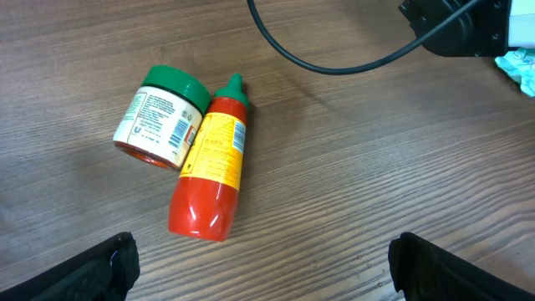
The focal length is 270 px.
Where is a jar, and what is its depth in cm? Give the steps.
Pixel: (165, 111)
Edge pixels: (132, 101), (195, 132)
Size in pixels = √((195 - 132)² + (132 - 101)²) = 70 px
Real size ≈ 6.1 cm
Depth = focal length · real size / size in pixels = 270 · 6.1 / 70 = 23.5 cm
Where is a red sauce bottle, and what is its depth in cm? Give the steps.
Pixel: (203, 206)
Edge pixels: (190, 149), (241, 163)
Size in pixels = √((241 - 190)² + (163 - 149)²) = 53 px
Real size ≈ 5.0 cm
Depth = focal length · real size / size in pixels = 270 · 5.0 / 53 = 25.5 cm
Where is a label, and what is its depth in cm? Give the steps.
Pixel: (214, 160)
Edge pixels: (194, 143), (243, 154)
Size in pixels = √((243 - 194)² + (154 - 143)²) = 50 px
Real size ≈ 4.8 cm
Depth = focal length · real size / size in pixels = 270 · 4.8 / 50 = 25.9 cm
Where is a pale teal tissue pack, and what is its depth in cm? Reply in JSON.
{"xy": [517, 63], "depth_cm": 40.7}
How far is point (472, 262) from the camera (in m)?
0.34
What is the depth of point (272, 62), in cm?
34.9
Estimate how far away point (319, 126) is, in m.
0.34
